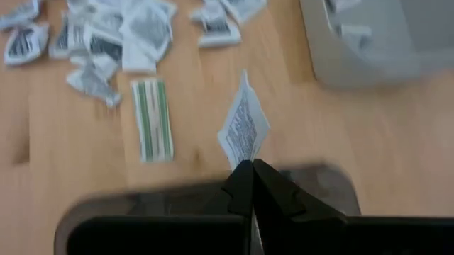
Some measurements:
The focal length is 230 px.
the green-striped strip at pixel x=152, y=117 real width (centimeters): 3
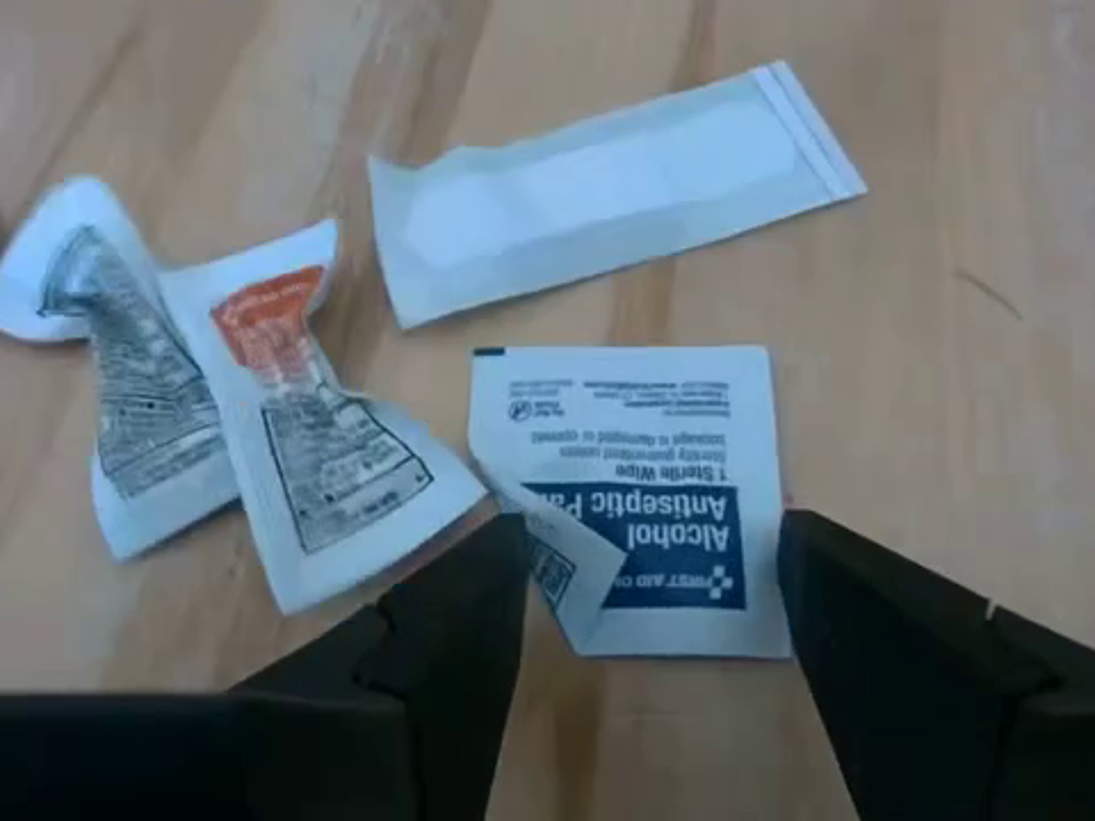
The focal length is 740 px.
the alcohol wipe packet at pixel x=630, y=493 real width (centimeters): 4
